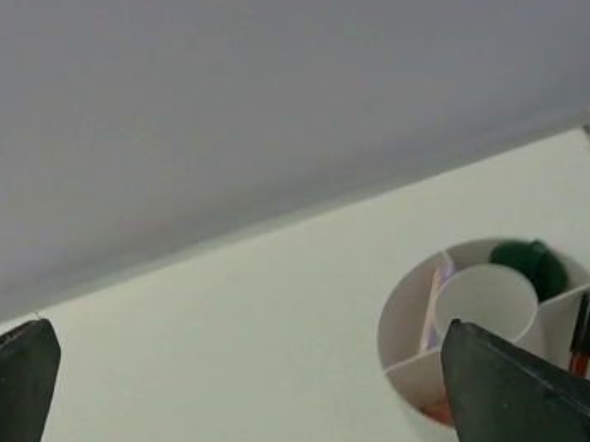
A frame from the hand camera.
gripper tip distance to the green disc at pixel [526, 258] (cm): 34.2
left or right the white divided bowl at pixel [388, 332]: right
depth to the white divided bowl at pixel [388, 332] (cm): 44.5
